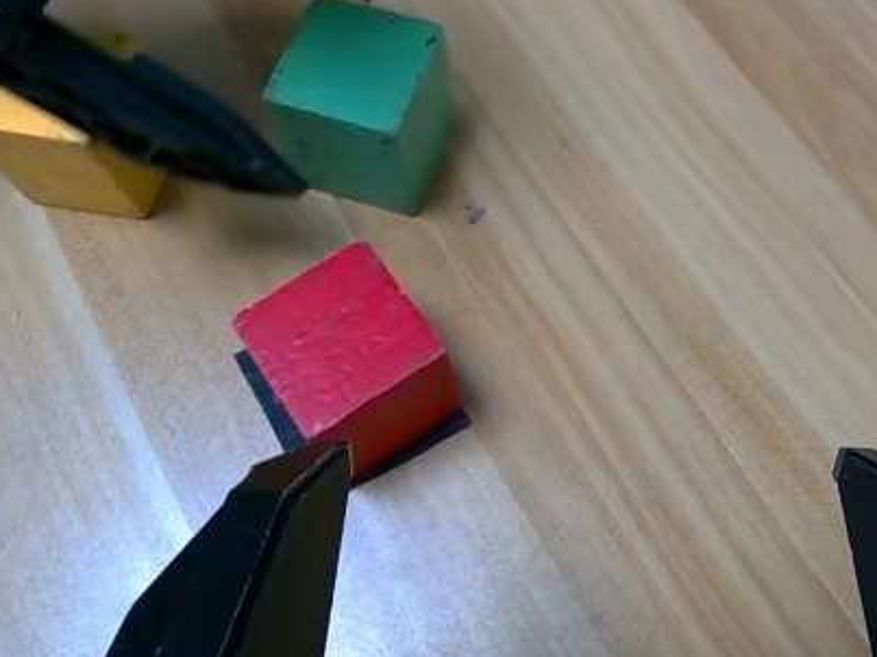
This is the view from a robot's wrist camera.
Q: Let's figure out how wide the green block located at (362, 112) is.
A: Side to side, the width of the green block located at (362, 112) is about 56 mm.
